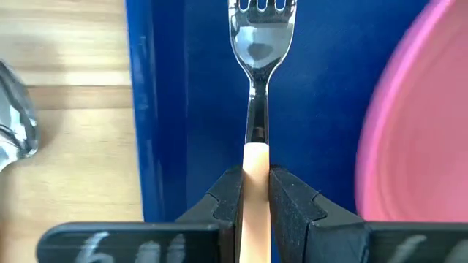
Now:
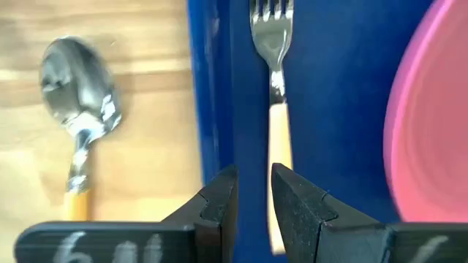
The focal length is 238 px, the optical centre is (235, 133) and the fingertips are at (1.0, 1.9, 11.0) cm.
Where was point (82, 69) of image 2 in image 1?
out of view
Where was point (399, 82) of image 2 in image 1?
[376, 107]
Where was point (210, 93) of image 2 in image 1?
[155, 116]
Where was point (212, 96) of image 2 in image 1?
[156, 119]
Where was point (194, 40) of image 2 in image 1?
[135, 49]
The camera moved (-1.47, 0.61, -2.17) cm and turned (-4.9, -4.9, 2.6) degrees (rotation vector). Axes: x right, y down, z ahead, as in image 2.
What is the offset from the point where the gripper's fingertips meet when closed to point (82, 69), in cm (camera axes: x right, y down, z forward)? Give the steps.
Match in image 1: out of view, so can't triangulate
Depth by eye ≈ 12.9 cm
Right of the camera ≈ -8.4 cm
Down from the camera ≈ -3.6 cm
From the fingertips = (right, down, depth) − fingertips = (-8.4, -3.6, 12.9) − (1.0, 1.9, 11.0) = (-9.4, -5.5, 1.9) cm
Between the fingers? no
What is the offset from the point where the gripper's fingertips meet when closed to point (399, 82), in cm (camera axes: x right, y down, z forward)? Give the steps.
Match in image 1: (376, 107)
Lens distortion: small
Without the rotation = (376, 107) rotated by (4.9, 4.9, -2.6) degrees = (406, 77)
Shift in x = 406 − 399 = 7 px, too small to triangulate
Depth by eye ≈ 12.4 cm
Right of the camera ≈ 8.7 cm
Down from the camera ≈ -2.7 cm
From the fingertips = (right, down, depth) − fingertips = (8.7, -2.7, 12.4) − (1.0, 1.9, 11.0) = (7.7, -4.6, 1.4) cm
Between the fingers? no
